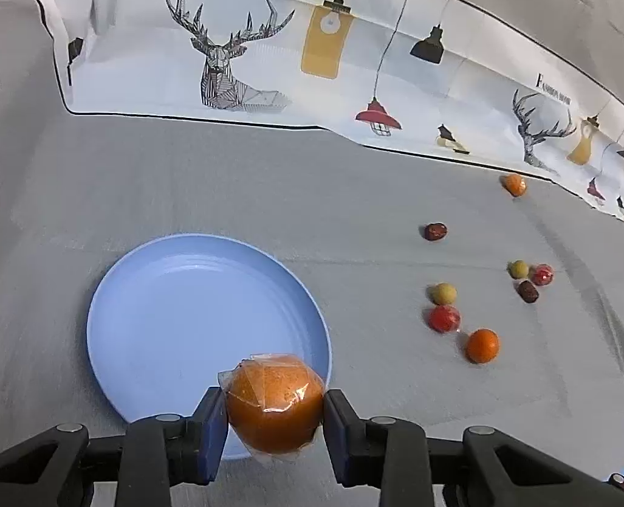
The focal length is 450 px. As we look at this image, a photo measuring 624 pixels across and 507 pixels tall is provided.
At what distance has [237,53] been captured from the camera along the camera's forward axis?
58.8 centimetres

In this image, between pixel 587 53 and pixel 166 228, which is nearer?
pixel 166 228

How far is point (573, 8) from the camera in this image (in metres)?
0.64

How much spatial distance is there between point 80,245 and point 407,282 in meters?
0.34

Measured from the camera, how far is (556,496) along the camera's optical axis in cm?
6.2

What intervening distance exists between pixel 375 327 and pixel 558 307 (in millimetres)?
327

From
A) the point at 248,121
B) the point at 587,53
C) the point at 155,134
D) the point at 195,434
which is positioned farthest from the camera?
the point at 587,53

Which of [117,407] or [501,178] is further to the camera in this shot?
[501,178]

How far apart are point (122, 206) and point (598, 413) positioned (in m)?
0.63

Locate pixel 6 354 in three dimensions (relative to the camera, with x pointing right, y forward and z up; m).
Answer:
(-0.211, 0.256, -0.067)

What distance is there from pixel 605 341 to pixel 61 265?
71.5 centimetres

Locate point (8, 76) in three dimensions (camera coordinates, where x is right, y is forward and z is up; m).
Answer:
(-0.247, 0.293, 0.154)

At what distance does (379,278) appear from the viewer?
48.3cm

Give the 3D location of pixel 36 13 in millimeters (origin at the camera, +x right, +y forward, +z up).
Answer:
(-259, 334, 242)

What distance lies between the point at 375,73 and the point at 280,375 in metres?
0.64

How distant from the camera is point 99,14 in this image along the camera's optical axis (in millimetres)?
467

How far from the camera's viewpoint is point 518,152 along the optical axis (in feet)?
2.62

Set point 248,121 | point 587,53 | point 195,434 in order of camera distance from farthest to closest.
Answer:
point 587,53
point 248,121
point 195,434

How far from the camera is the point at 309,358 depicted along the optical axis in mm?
374

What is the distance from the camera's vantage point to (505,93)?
736 millimetres

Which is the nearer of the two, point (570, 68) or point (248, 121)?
point (248, 121)

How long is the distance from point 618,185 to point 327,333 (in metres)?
0.97

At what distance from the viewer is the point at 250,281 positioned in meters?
0.40
